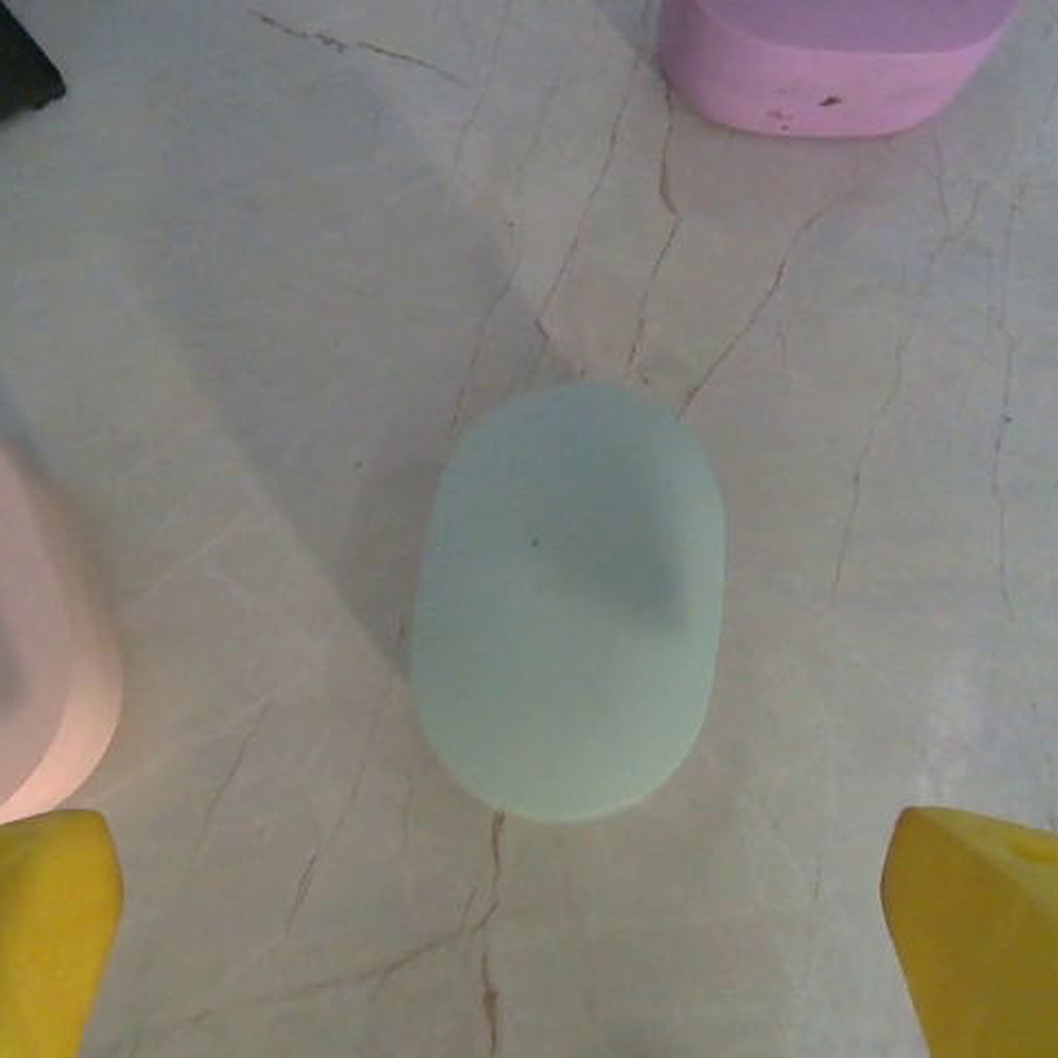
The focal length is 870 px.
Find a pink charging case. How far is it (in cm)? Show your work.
Pixel: (779, 67)
Opposite edges: (664, 68), (977, 68)
Size in the image = 977 − 664 = 313 px
Physical size ≈ 5.3 cm
Depth = focal length × physical size ÷ size in the image = 870 × 5.3 ÷ 313 = 14.7 cm
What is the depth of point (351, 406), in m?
0.15
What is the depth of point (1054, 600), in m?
0.14
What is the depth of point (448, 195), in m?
0.16
